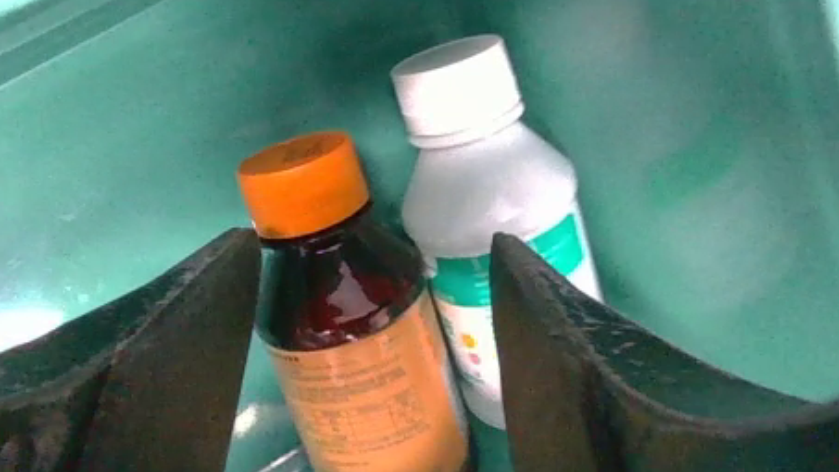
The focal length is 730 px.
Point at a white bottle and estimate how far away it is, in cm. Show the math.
Position in the image: (488, 176)
Endpoints: (423, 252), (575, 199)
Apparent size = √((575 - 423)² + (252 - 199)²) = 161 px
Physical size ≈ 3.9 cm
Distance from the camera = focal length · physical size / apparent size = 730 · 3.9 / 161 = 17.7 cm
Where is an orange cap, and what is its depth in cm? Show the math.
Position in the image: (302, 186)
Endpoints: (247, 204), (359, 167)
Apparent size = √((359 - 247)² + (204 - 167)²) = 118 px
Physical size ≈ 2.7 cm
Distance from the camera = focal length · physical size / apparent size = 730 · 2.7 / 118 = 16.7 cm
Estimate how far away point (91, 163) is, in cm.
18.4
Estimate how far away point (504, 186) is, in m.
0.172
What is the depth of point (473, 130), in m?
0.172
